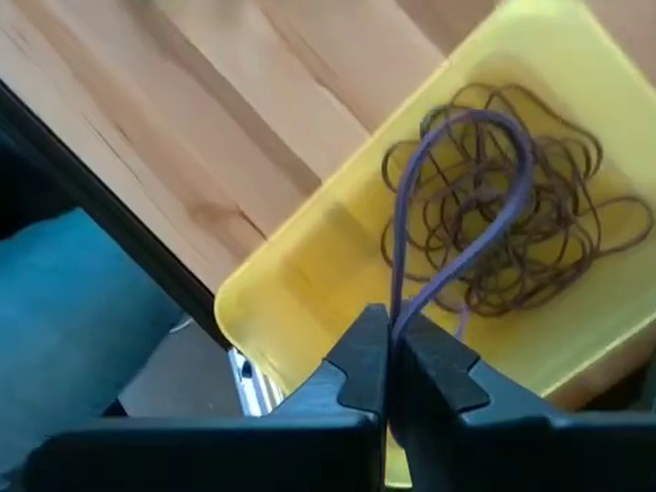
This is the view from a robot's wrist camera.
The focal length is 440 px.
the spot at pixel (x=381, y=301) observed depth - 0.249 meters
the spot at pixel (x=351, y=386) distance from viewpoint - 0.065 meters
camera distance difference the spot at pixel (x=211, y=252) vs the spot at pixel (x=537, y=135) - 0.048 meters
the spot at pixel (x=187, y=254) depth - 0.265 meters
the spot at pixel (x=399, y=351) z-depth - 0.085 meters
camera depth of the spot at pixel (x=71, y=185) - 0.266 meters
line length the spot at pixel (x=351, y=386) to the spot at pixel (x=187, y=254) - 0.218 meters
